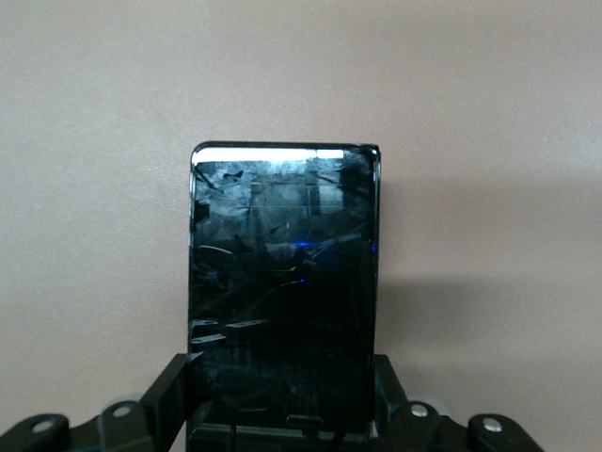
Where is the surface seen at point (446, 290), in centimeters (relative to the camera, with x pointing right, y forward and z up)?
(7.0, 18.0, -3.0)

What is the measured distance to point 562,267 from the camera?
182 mm

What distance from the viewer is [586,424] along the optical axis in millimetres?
182

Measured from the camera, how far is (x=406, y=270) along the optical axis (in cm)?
17.9

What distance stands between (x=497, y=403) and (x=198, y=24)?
239 millimetres

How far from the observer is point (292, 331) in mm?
135

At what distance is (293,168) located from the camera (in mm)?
135

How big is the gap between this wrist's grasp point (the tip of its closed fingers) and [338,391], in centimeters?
3.8

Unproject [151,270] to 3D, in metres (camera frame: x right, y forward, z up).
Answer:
(-0.073, 0.173, -0.019)

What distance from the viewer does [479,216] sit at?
0.18 meters

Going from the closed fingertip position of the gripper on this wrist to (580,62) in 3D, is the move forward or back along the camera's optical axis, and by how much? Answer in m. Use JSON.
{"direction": "forward", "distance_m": 0.020}

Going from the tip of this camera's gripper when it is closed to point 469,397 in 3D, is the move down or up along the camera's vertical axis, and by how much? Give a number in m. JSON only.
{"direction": "down", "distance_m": 0.021}

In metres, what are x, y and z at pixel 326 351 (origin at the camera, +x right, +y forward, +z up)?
(0.008, 0.135, -0.045)

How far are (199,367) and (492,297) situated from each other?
0.14 metres

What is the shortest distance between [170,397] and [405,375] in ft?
0.36

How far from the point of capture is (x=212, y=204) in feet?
0.45

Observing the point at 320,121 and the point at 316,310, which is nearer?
the point at 316,310

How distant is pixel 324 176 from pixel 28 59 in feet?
0.51

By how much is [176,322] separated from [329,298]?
0.08m

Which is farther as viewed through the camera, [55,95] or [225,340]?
[55,95]

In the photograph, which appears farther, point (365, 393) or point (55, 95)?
point (55, 95)

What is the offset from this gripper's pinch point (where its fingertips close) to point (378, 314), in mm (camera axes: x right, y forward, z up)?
(47, 14, 21)

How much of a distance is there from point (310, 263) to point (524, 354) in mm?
128

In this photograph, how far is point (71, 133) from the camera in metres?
0.17

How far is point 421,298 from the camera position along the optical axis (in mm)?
179
